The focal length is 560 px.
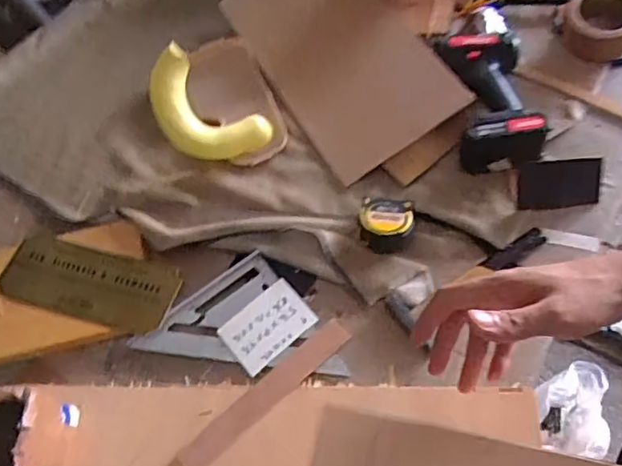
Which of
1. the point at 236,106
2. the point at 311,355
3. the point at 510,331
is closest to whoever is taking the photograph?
the point at 510,331

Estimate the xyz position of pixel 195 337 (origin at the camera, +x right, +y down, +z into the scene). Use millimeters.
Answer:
(-131, 120, 657)

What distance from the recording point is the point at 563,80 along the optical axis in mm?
770

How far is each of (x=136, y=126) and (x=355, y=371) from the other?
0.489 meters

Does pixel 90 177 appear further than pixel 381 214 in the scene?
Yes

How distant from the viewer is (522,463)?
34.9cm

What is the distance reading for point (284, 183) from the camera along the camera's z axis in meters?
0.741

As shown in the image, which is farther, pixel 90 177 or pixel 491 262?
pixel 90 177

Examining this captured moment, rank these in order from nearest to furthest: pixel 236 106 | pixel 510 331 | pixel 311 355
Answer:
pixel 510 331, pixel 311 355, pixel 236 106

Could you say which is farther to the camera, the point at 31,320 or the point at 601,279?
the point at 31,320

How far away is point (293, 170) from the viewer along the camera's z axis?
2.480 feet

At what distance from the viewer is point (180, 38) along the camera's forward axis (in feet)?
3.373

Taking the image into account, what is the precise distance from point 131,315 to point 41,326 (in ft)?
0.349

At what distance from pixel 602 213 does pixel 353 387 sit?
370mm

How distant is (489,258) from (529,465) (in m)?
0.340

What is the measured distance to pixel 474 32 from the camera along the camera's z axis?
0.807m

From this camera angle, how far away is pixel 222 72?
83.9 cm

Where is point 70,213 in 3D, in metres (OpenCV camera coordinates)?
(-0.317, -0.026, 0.766)

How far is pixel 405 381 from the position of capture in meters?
0.604

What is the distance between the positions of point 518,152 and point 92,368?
1.882ft

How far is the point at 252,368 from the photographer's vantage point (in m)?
0.634

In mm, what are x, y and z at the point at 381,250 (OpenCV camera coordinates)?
(86, 21, 675)

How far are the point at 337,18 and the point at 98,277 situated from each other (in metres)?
0.495
